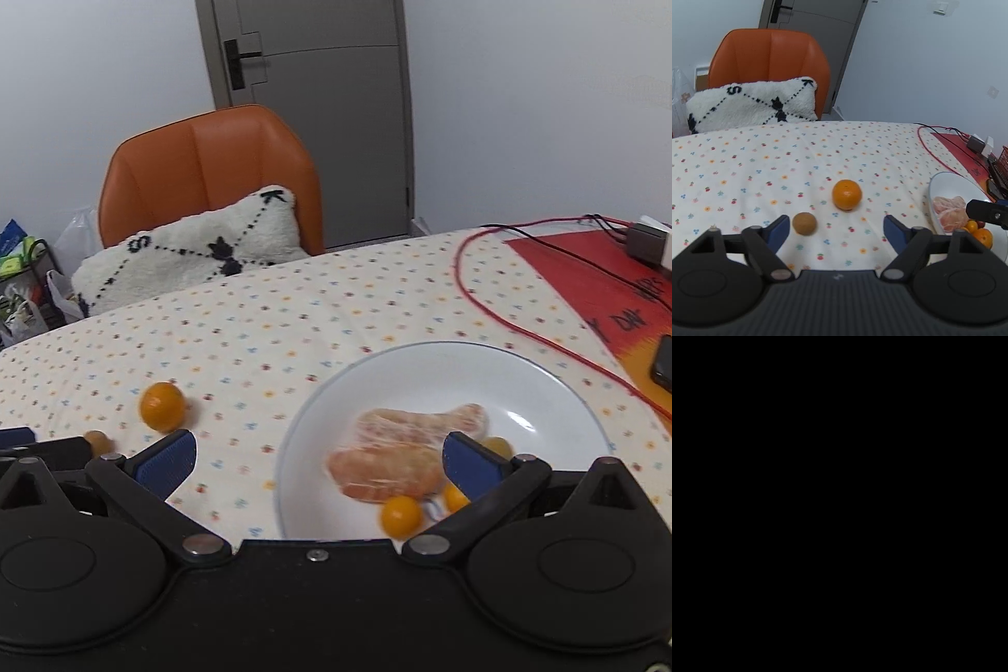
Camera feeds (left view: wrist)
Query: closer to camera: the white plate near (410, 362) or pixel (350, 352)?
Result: white plate near (410, 362)
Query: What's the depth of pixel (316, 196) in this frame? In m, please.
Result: 0.780
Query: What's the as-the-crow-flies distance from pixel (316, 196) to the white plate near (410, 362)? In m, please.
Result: 0.601
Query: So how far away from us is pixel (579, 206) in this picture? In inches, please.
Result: 32.3
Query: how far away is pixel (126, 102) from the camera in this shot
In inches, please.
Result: 50.1
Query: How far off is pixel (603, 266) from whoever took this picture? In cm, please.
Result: 41.1
